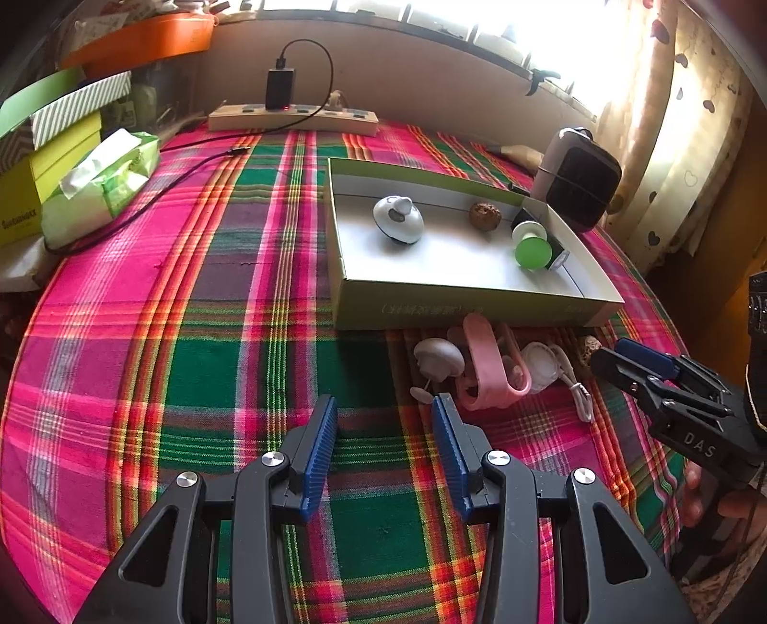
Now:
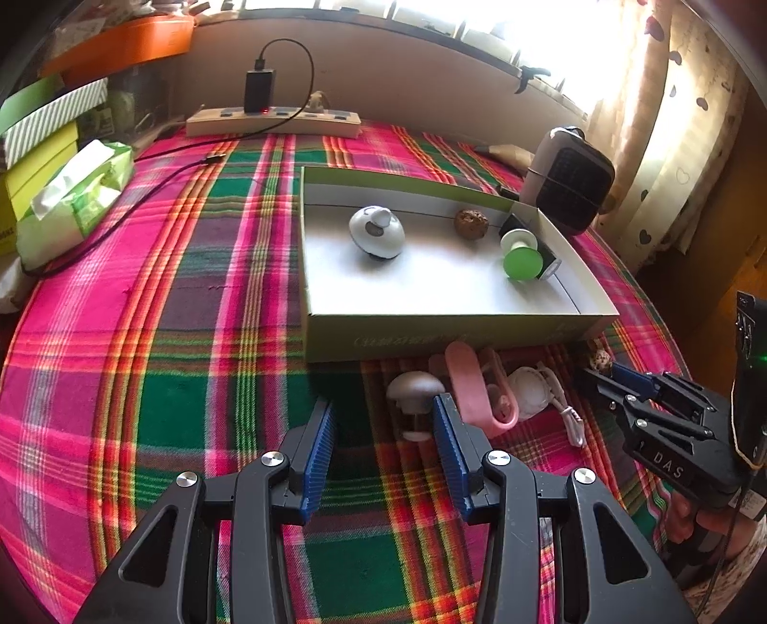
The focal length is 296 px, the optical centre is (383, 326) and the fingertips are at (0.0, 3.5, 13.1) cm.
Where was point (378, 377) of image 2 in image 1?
[401, 344]
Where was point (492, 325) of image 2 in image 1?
[505, 301]
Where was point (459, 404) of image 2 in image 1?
[477, 370]
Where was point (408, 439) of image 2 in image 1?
[430, 400]
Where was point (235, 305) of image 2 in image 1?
[267, 279]
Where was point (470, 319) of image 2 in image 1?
[486, 293]
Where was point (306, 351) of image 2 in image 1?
[335, 319]
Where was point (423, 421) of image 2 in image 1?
[442, 386]
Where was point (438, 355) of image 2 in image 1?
[456, 327]
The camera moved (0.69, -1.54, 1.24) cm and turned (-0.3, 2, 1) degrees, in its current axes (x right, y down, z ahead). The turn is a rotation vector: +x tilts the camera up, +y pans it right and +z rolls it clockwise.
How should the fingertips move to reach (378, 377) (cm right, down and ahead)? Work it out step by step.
Same point in image 1: (401, 344)
Lens distortion: small
Corrected for the turn = (401, 344) rotated by (0.3, -2, -1) degrees = (391, 342)
Parallax in y = 342 - 377 = -35 px
Pixels from centre = 342 - 326 = 16 px
Depth = (focal length * move down - pixels from centre * move ahead) / parallax = (296 * (-1.54) - 16 * 1.24) / (-35) = (-455.84 - 19.84) / (-35) = -475.68 / (-35) = 13.6 cm
Right of the camera = (x - centre x) * depth / focal length = (378 - 383) * 13.6 / 296 = -0.2 cm
Down from the camera = (y - centre y) * depth / focal length = (377 - 326) * 13.6 / 296 = 2.3 cm
From the fingertips = (right, down, depth) - fingertips = (-0.2, 2.3, 13.6) - (0.0, 3.5, 13.1) = (-0.2, -1.2, 0.5) cm
Between the fingers? maybe
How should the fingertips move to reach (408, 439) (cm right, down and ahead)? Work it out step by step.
Same point in image 1: (430, 400)
Lens distortion: small
Corrected for the turn = (430, 400) rotated by (0.3, -2, -1) degrees = (421, 397)
Parallax in y = 397 - 439 = -42 px
Pixels from centre = 397 - 326 = 71 px
Depth = (focal length * move down - pixels from centre * move ahead) / parallax = (296 * (-1.54) - 71 * 1.24) / (-42) = (-455.84 - 88.04) / (-42) = -543.88 / (-42) = 12.9 cm
Right of the camera ~ 1.2 cm
Down from the camera ~ 5.2 cm
From the fingertips = (right, down, depth) - fingertips = (1.2, 5.2, 12.9) - (0.0, 3.5, 13.1) = (1.2, 1.7, -0.2) cm
Between the fingers? maybe
